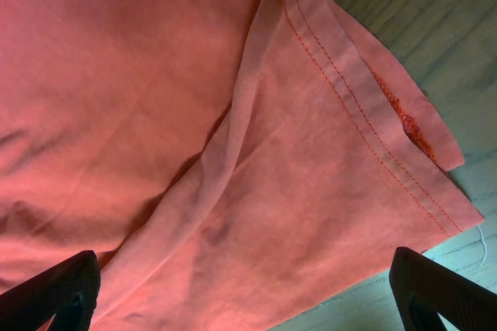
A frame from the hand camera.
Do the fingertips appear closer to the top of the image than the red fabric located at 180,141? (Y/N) N.
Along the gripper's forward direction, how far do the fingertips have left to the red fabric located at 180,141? Still 9.6 cm.
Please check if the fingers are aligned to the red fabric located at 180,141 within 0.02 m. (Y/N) N
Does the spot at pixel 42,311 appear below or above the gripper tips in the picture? In the picture, the spot at pixel 42,311 is below the gripper tips.
